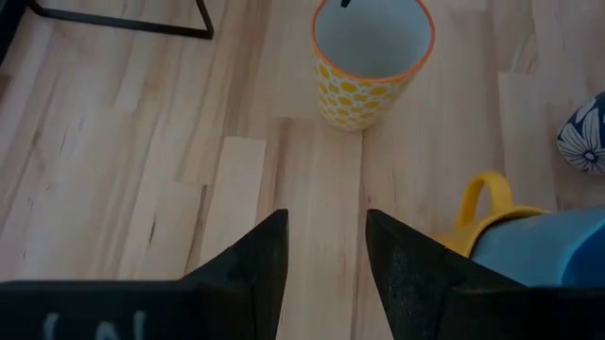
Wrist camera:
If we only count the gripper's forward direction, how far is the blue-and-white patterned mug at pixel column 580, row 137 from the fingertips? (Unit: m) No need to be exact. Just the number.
0.17
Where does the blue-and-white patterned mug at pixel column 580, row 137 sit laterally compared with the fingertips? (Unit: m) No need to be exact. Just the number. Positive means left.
-0.24
